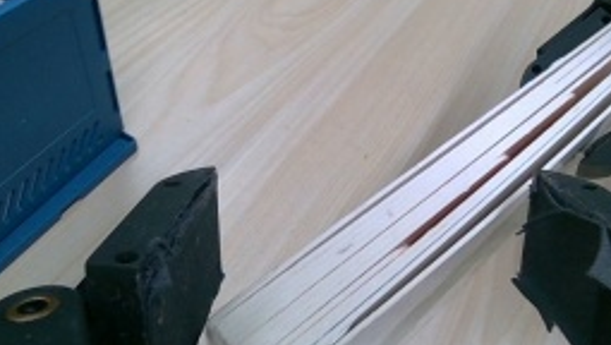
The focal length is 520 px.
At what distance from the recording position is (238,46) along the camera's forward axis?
31.0 cm

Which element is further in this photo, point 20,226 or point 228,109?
point 228,109

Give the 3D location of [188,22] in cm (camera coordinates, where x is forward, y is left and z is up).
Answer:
(31.6, 7.0, 9.0)

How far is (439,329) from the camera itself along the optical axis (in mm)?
221

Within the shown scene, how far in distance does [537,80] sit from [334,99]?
0.495 feet

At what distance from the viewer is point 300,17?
13.15 inches

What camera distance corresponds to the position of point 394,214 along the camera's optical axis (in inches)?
4.57

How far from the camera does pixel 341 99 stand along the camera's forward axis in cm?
29.6

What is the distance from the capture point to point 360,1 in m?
0.35

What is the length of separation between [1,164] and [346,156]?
0.15 meters

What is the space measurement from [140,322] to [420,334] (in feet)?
0.56

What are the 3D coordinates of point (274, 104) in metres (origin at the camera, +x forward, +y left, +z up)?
(0.287, 0.016, 0.037)

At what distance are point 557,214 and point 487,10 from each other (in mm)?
322

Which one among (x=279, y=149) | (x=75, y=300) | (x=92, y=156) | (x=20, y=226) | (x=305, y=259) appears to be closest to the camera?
(x=75, y=300)

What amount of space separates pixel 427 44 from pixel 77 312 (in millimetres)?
308

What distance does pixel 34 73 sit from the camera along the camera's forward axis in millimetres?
186

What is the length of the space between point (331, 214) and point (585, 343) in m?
0.17

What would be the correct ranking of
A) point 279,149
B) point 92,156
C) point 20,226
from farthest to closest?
point 279,149 → point 92,156 → point 20,226

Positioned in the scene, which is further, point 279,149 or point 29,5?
point 279,149

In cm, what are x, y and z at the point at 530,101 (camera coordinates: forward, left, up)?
(15.0, -6.6, 2.1)

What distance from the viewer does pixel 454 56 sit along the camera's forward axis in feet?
1.09

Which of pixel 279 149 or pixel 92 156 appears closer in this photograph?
pixel 92 156

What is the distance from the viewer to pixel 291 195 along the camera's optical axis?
252 millimetres
